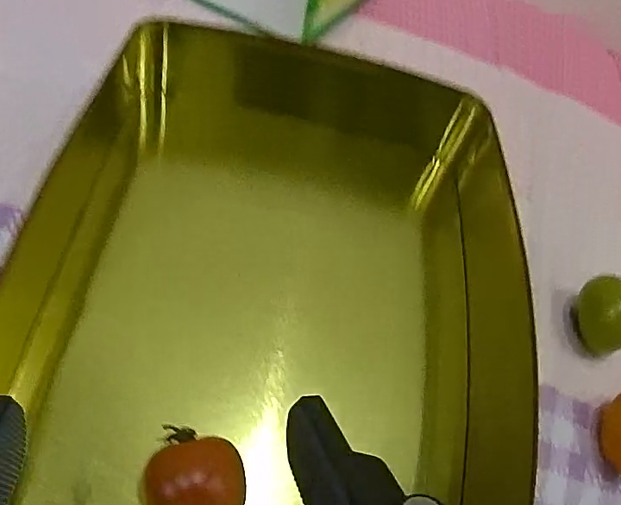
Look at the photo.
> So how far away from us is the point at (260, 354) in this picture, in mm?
It's 200 millimetres away.
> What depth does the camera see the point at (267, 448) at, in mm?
It's roughly 181 millimetres from the lens.
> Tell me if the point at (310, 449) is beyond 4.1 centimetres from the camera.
Yes.
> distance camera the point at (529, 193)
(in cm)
About 29.7 centimetres.
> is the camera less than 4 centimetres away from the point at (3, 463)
No.
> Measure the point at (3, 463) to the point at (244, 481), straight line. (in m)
Approximately 0.085 metres.
